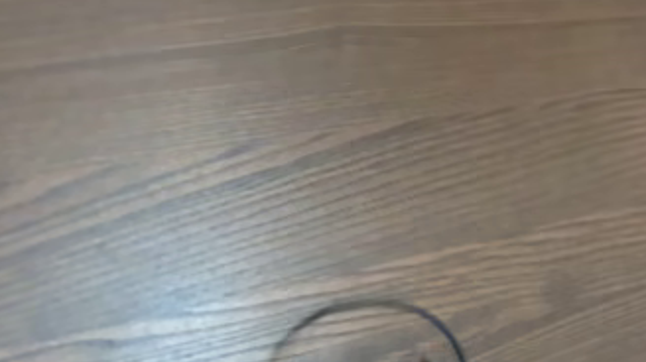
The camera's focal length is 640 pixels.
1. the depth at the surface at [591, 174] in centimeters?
Approximately 62.6 cm.
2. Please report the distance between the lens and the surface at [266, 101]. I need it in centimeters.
That's 54.0 cm.
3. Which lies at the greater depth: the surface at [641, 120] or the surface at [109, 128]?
The surface at [641, 120], by depth.
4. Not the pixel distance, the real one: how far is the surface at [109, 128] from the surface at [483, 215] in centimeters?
32.4 cm
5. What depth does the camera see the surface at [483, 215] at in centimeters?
57.0 cm or so.
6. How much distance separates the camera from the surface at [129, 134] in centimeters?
49.2 cm or so.
